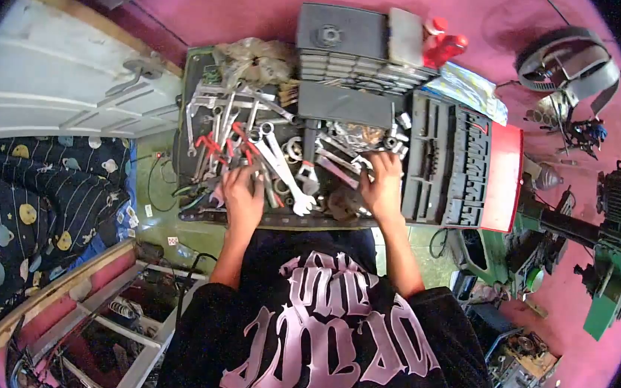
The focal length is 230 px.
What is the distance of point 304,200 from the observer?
586 millimetres

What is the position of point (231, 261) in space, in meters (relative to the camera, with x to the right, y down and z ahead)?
(-0.151, 0.127, 0.406)

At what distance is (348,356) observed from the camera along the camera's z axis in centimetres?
22.0

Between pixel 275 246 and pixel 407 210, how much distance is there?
0.371 meters

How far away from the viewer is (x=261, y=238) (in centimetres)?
53.5

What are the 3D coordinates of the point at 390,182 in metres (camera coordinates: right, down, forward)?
(0.146, -0.021, 0.402)

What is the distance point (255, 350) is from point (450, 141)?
2.295ft

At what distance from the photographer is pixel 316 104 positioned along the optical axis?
1.672 ft

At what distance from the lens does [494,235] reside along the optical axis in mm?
916

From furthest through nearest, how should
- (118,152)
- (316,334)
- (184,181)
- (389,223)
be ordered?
1. (118,152)
2. (184,181)
3. (389,223)
4. (316,334)

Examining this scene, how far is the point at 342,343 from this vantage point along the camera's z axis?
0.240 metres

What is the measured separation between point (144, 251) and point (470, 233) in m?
2.205

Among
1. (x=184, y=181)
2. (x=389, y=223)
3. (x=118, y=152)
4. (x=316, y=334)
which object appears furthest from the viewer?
(x=118, y=152)

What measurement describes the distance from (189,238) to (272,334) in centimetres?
140.1

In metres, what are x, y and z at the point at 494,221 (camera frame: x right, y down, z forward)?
(0.643, 0.085, 0.607)

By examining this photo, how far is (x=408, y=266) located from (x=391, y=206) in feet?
0.398

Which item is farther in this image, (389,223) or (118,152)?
(118,152)

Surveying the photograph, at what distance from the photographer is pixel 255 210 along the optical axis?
440mm

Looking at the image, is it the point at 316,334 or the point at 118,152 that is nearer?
the point at 316,334

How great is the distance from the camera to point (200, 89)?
21.14 inches

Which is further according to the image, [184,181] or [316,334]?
[184,181]

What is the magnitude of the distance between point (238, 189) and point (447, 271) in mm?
1637

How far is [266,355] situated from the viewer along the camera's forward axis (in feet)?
0.644
